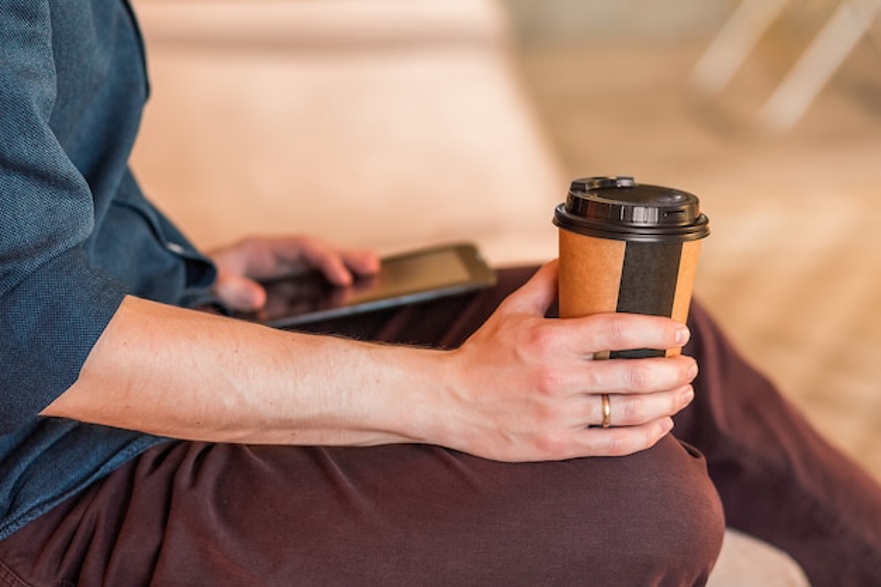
| the black plastic lid/the tablet farther from lens | tablet |
| measured distance the tablet at (376, 289) to the paper coffee cup at (628, 251) (metres) | 0.370 |
| length of the black plastic lid (metres) | 0.087 |
| the paper coffee cup at (628, 251) physical width (metres) | 0.089 |
| depth to the paper coffee cup at (628, 251) (metres) | 0.954 |
